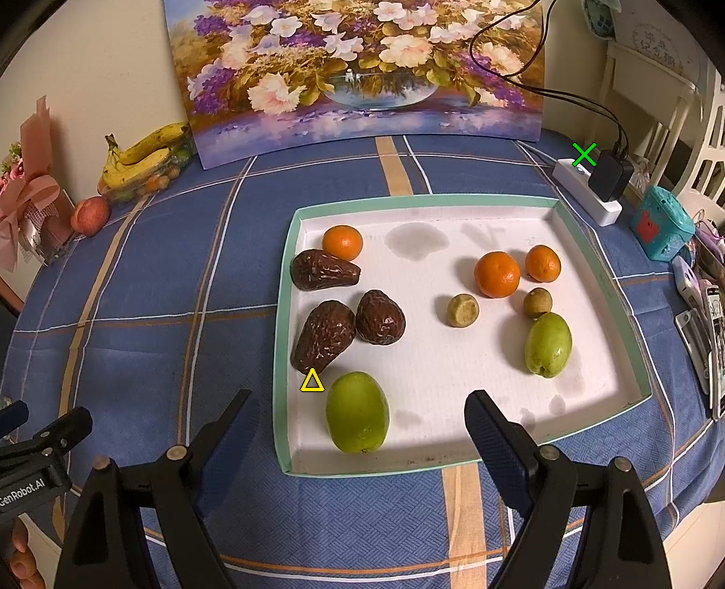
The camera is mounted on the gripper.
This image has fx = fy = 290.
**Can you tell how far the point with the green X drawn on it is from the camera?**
40.8 centimetres

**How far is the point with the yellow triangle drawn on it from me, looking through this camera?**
20.5 centimetres

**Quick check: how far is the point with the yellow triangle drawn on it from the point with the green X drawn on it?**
63.5 centimetres

